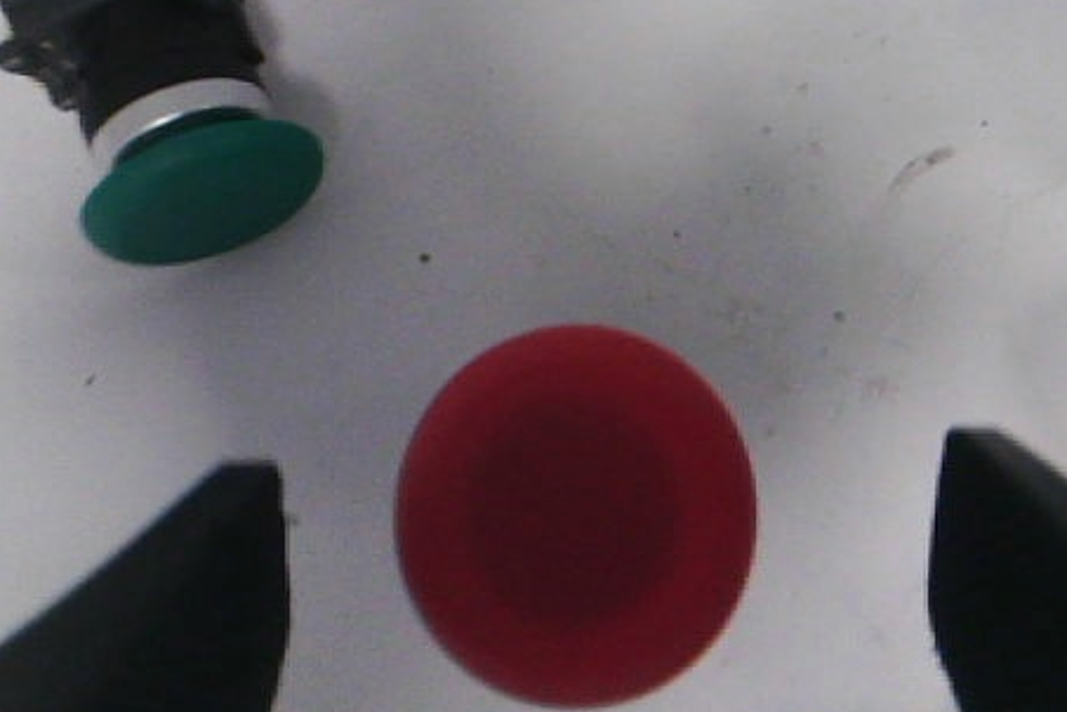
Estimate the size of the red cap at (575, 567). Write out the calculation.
Physical span ≈ 4.1 cm
Opposite edges: (575, 326), (575, 706)
Apparent span = 706 - 326 = 380 px
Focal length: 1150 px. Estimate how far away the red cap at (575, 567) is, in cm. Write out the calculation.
Depth = focal length · physical span / apparent span = 1150 · 4.1 / 380 = 12.4 cm
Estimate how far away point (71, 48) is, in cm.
18.8
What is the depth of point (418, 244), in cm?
20.6
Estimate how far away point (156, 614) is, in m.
0.082
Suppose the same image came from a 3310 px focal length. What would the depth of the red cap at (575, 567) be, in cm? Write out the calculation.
Depth = focal length · physical span / apparent span = 3310 · 4.1 / 380 = 35.7 cm
